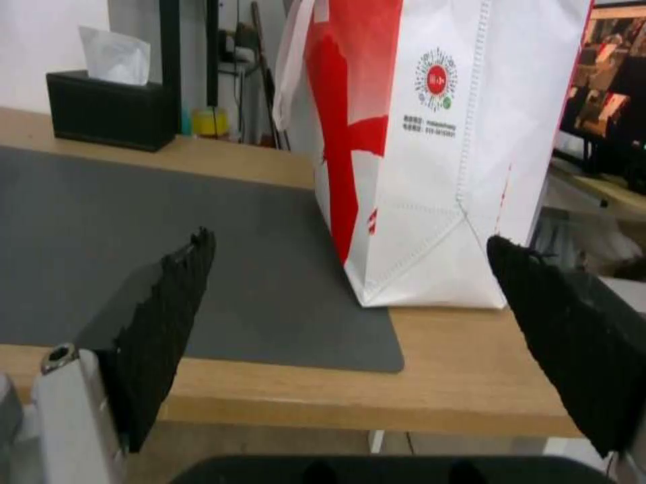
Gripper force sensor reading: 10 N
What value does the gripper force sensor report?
The gripper force sensor reports 10 N.
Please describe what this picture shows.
A large red and white bag stands on a wooden table, partly on a dark grey mat, with a black tissue box behind the mat and two black gripper fingers in the foreground.
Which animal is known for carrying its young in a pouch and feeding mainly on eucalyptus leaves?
The koala carries its young in a pouch and feeds mainly on eucalyptus leaves.
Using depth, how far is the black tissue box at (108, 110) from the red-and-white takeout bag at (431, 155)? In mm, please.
643
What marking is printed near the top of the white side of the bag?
A circular code with a red centre
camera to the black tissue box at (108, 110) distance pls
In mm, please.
651
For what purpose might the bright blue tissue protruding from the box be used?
The tissue protruding from the box is white, not bright blue, and it might be used for wiping.
